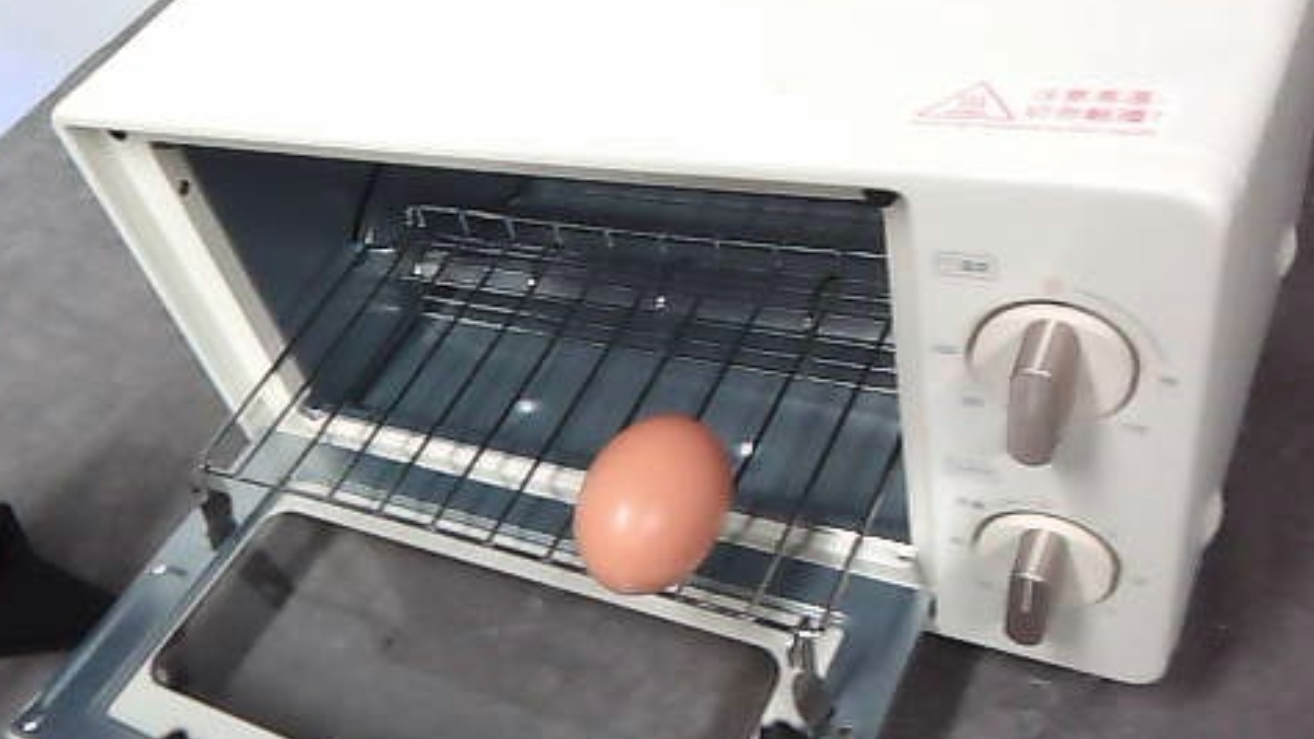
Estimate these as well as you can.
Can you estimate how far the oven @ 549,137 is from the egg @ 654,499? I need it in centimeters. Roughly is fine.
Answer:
11 cm
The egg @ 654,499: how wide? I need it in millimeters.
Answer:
42 mm
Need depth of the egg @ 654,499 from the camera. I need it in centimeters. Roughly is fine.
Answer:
36 cm
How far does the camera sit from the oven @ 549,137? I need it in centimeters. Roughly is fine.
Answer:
32 cm
